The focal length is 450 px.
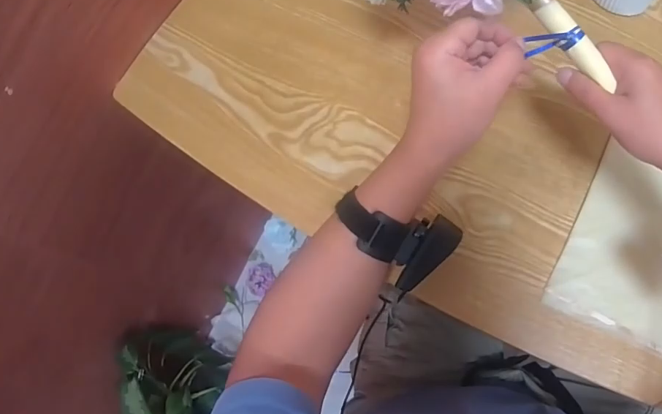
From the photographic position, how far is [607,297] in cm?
38.3

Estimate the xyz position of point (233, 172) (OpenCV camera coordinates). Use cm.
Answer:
(-12.2, -3.9, 54.5)

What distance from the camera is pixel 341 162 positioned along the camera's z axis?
1.673 feet

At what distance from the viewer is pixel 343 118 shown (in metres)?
0.53

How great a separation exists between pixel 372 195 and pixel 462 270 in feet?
0.52

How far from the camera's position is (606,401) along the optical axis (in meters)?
0.50

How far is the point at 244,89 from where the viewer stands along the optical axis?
57.8 centimetres

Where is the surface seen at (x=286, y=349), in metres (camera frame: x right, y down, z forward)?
(-0.040, 0.112, 0.349)

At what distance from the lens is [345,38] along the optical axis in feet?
1.83

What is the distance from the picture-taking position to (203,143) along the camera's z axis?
1.858 ft

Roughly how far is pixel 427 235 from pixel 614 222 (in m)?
0.21

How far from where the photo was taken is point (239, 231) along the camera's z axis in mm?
1254

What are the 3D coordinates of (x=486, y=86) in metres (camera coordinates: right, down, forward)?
(0.109, -0.087, 0.301)

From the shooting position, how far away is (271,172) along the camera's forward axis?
533 mm
